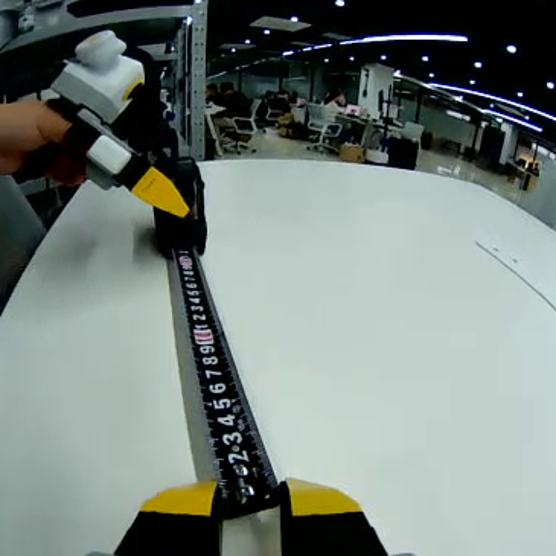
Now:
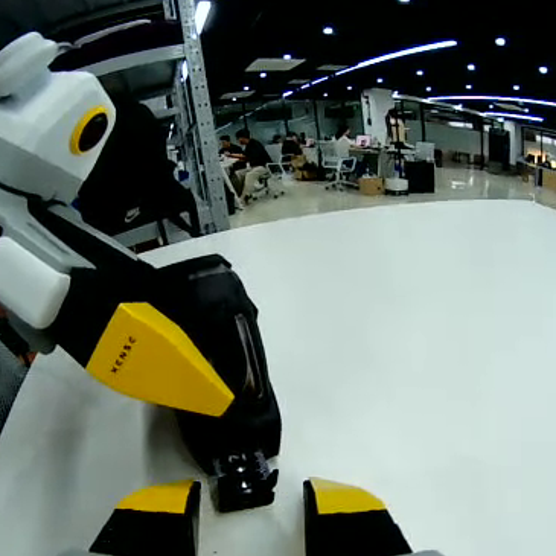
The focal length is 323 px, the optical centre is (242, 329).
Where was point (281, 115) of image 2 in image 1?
[277, 72]
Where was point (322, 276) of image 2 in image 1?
[256, 193]
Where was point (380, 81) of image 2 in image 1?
[383, 58]
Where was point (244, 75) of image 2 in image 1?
[248, 29]
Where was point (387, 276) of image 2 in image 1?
[302, 198]
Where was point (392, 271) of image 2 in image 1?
[307, 197]
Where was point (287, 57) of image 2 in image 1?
[294, 19]
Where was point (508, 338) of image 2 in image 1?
[370, 237]
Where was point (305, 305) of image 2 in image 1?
[239, 205]
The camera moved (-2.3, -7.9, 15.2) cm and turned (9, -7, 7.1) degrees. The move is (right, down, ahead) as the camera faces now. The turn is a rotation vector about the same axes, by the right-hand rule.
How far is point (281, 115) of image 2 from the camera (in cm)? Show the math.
In image 1: (277, 72)
Lens distortion: too large to triangulate
Depth ≈ 502.8 cm
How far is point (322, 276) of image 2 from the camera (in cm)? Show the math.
In image 1: (256, 193)
Lens distortion: too large to triangulate
Depth ≈ 31.5 cm
